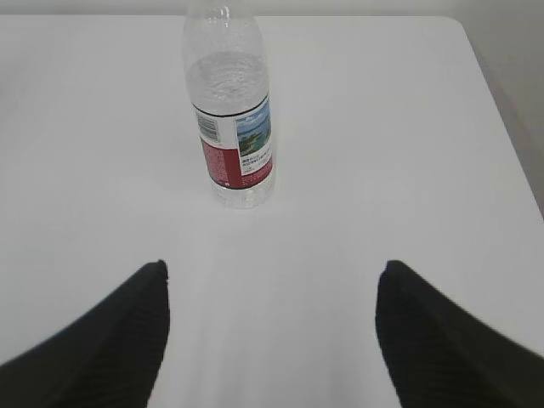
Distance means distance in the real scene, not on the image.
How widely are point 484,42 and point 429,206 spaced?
377 mm

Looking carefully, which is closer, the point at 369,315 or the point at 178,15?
the point at 369,315

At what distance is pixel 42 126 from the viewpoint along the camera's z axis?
18.91 inches

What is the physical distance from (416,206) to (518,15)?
39.2 cm

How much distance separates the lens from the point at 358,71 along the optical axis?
53.6 cm

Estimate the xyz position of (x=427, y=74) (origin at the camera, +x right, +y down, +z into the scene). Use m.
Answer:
(0.193, -0.144, 0.530)

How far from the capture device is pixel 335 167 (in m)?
0.438

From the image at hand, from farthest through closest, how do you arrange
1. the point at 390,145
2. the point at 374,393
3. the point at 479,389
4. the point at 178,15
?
the point at 178,15, the point at 390,145, the point at 374,393, the point at 479,389

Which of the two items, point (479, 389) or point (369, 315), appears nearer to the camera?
point (479, 389)

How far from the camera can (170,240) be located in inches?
15.13

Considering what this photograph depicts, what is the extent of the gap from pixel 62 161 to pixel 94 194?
0.207 feet

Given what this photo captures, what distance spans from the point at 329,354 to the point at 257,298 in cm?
7.2

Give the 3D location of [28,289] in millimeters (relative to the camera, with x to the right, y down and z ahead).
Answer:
(-208, 86, 357)

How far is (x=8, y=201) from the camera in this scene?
0.415 m

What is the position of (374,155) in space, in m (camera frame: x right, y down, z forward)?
(0.107, -0.035, 0.446)

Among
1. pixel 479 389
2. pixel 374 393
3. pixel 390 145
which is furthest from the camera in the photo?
pixel 390 145

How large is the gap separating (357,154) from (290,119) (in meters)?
0.090

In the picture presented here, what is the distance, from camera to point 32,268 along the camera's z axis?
369 millimetres

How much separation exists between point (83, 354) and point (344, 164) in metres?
0.385

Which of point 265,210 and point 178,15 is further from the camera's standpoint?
point 178,15

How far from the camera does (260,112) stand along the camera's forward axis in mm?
325

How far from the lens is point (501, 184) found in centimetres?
41.9

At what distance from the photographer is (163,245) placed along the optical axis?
1.253 ft
